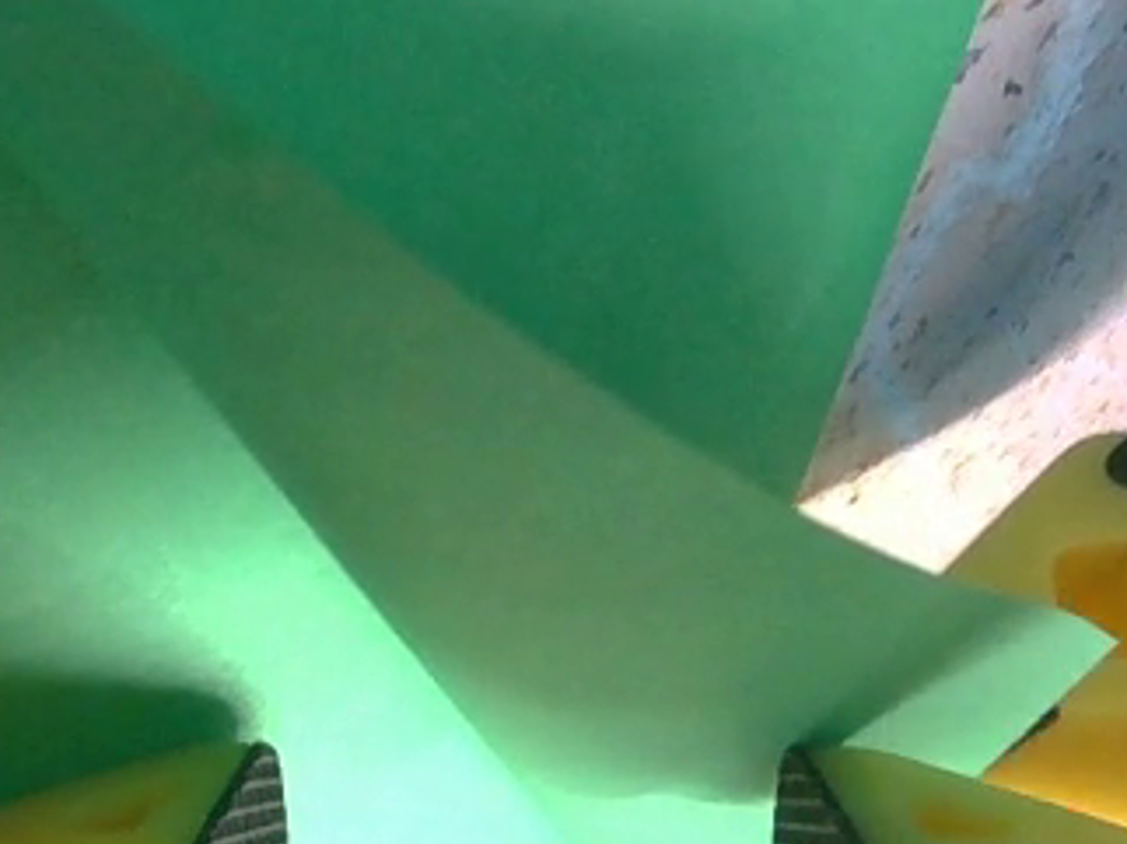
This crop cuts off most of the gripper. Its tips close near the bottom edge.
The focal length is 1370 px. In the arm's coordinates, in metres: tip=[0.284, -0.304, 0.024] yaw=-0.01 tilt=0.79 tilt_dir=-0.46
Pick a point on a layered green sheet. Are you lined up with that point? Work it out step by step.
Layered green sheet: pixel (131, 211)
Where the gripper would land if it went straight down: (440, 716)
Offset right in the picture ≈ -0.012 m
Offset up in the picture ≈ 0.054 m
Picture right, in the arm's axes = (cos(yaw), sin(yaw)) = (cos(-0.01), sin(-0.01)) = (1.000, -0.010)
Picture up, in the arm's axes = (-sin(yaw), cos(yaw)) = (0.010, 1.000)
Move = offset right × picture right + offset up × picture up = -0.012 × (1.000, -0.010) + 0.054 × (0.010, 1.000) = (-0.011, 0.054) m
Goal = tip + move = (0.284, -0.304) + (-0.011, 0.054) = (0.273, -0.250) m
Length of the move = √((-0.011)² + 0.054²) = 0.055 m
Lined up (within 0.02 m)? 0.055 ≥ 0.02, so no
